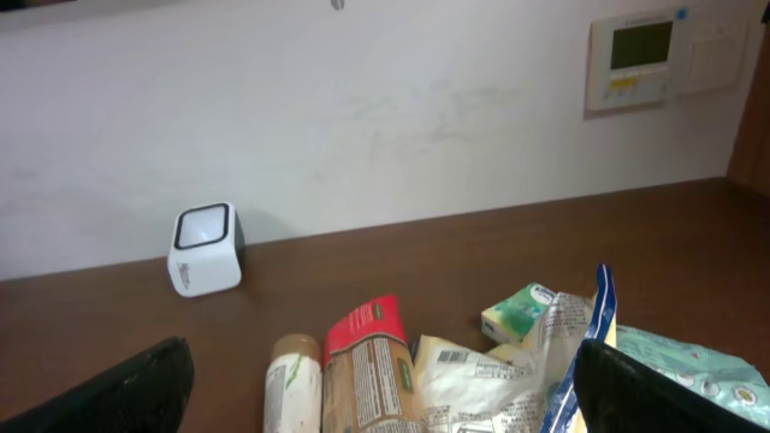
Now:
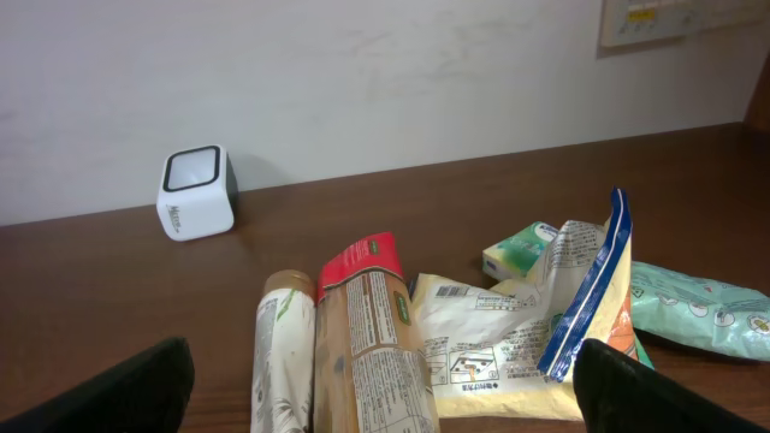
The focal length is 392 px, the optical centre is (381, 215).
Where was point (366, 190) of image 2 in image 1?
[368, 245]
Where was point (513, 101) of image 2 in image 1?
[507, 159]
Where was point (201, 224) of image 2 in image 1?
[210, 281]
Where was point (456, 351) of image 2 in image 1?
[457, 422]
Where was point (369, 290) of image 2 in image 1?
[374, 358]
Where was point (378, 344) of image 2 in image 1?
[383, 416]
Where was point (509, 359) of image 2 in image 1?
[507, 431]
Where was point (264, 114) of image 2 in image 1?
[271, 173]
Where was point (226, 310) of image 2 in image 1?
[234, 371]
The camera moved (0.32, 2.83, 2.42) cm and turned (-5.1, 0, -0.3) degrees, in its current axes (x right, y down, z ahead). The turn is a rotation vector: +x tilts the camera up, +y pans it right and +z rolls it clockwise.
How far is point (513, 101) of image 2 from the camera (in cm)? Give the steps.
In image 1: (507, 159)
Lens distortion: small
Corrected for the turn = (507, 159) rotated by (5.1, 0, 0.3) degrees = (510, 124)
Parallax in y = 124 - 101 = 23 px
Pixels from centre = 124 - 215 = -91 px
Depth = (focal length · move down - pixels from centre · move ahead) / parallax = (392 · 2.83 - (-91) · 2.42) / 23 = (1109.36 - (-220.22)) / 23 = 1329.58 / 23 = 57.8 cm
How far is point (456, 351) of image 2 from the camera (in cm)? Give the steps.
In image 1: (457, 422)
Lens distortion: small
Corrected for the turn = (457, 422) rotated by (5.1, 0, 0.3) degrees = (453, 380)
Parallax in y = 380 - 351 = 29 px
Pixels from centre = 380 - 215 = 165 px
Depth = (focal length · move down - pixels from centre · move ahead) / parallax = (392 · 2.83 - 165 · 2.42) / 29 = (1109.36 - 399.3) / 29 = 710.06 / 29 = 24.5 cm
